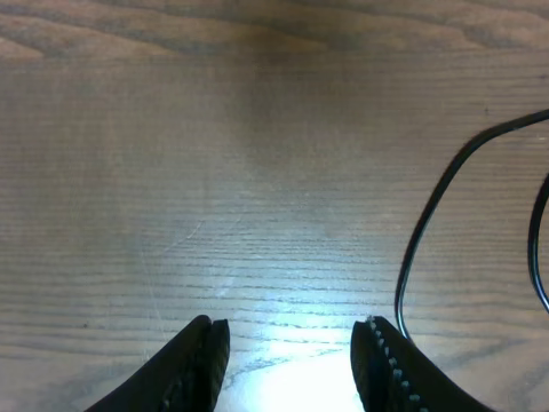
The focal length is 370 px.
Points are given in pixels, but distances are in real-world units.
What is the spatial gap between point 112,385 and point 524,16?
33.3 centimetres

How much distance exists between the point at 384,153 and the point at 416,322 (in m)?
0.11

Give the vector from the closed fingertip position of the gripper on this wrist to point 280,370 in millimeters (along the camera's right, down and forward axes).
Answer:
(1, 70, 140)

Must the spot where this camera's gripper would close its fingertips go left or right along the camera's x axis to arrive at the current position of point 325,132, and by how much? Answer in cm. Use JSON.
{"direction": "right", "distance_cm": 2.6}

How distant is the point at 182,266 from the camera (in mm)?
227

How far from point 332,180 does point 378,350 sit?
0.484 feet

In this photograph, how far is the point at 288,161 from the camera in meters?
0.22

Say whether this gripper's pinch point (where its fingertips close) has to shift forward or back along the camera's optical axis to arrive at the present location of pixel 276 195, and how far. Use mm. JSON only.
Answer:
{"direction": "forward", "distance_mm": 126}

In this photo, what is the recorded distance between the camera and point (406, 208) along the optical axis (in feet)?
0.72

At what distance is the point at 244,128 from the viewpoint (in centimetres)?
21.6

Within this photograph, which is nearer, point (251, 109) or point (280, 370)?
point (251, 109)

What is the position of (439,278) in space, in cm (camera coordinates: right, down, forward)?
(10.3, 4.5, 22.6)

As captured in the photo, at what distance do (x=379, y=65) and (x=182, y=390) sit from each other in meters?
0.20

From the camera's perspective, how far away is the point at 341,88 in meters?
0.21

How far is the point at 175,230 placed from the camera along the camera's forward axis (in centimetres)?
22.4

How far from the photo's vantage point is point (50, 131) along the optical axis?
217mm

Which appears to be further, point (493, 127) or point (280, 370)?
point (280, 370)

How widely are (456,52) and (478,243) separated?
115 millimetres

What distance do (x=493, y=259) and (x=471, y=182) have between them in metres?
0.05

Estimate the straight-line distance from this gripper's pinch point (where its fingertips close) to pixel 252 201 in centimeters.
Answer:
13.3

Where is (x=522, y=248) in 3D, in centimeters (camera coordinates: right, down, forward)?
(15.4, 2.7, 22.3)

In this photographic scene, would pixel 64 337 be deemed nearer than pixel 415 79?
No

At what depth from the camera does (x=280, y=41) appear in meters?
0.21

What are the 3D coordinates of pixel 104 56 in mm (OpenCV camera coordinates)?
(-95, -84, 212)

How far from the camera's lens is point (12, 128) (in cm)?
21.7
